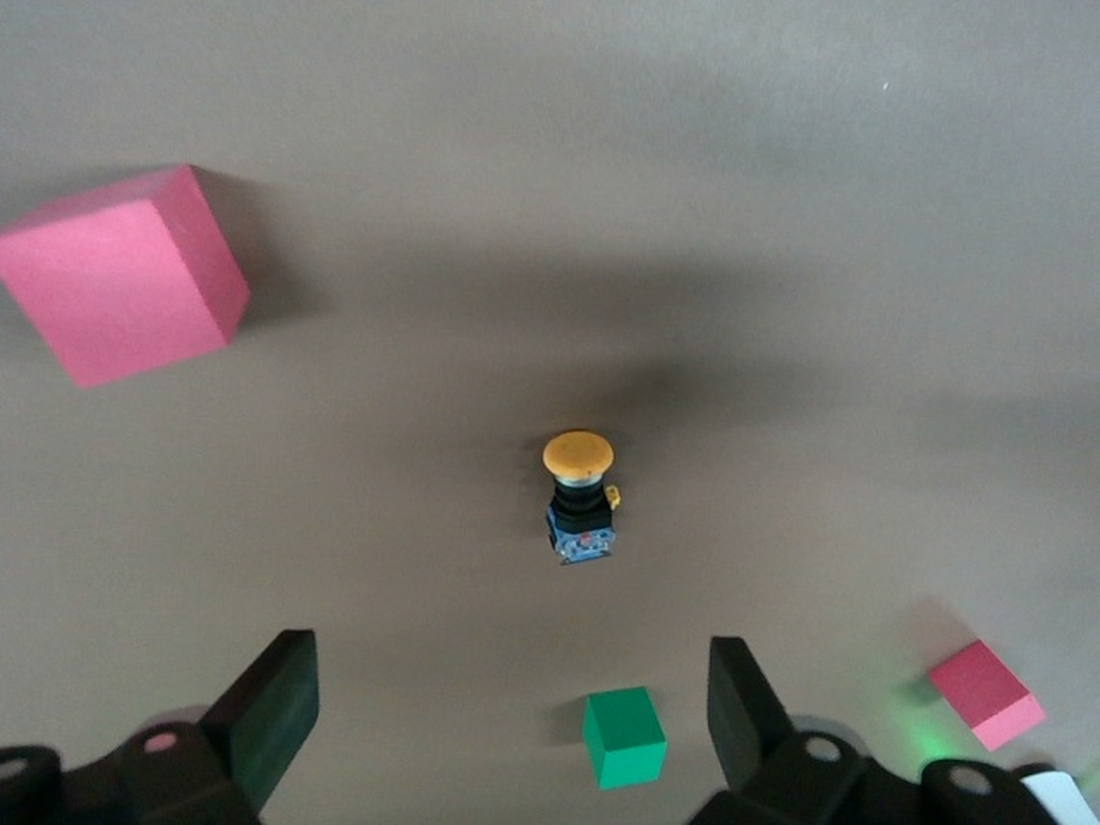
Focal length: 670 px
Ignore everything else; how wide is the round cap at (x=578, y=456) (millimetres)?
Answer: 38 millimetres
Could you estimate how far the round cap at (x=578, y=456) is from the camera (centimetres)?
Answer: 36.7 centimetres
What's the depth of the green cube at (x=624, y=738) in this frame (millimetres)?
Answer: 495 millimetres
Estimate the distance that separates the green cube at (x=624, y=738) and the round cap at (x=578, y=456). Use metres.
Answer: 0.255 metres
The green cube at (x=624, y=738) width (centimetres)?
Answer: 5.9 centimetres
